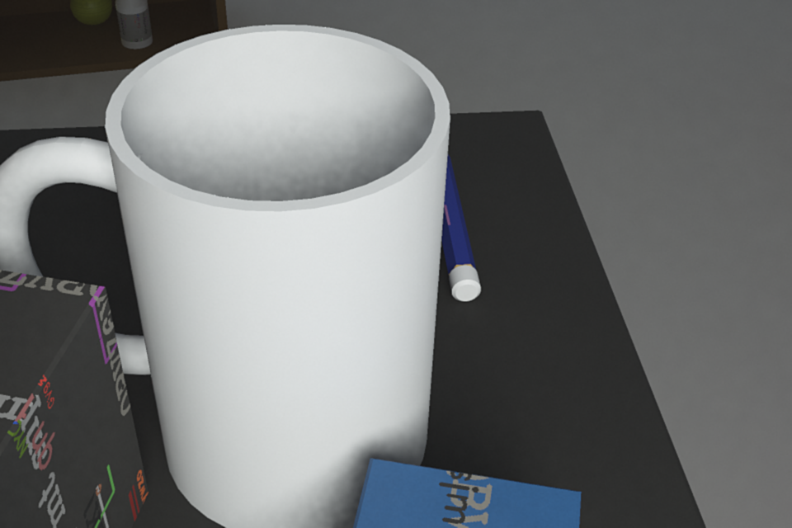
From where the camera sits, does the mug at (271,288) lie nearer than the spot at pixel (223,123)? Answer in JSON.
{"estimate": true}
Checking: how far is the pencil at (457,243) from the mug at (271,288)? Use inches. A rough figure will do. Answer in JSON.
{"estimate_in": 5}
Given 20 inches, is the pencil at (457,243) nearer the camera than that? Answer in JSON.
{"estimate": true}
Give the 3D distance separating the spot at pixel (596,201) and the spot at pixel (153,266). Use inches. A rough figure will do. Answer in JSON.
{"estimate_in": 63}
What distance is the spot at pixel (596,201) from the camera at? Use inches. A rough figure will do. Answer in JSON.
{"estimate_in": 69}
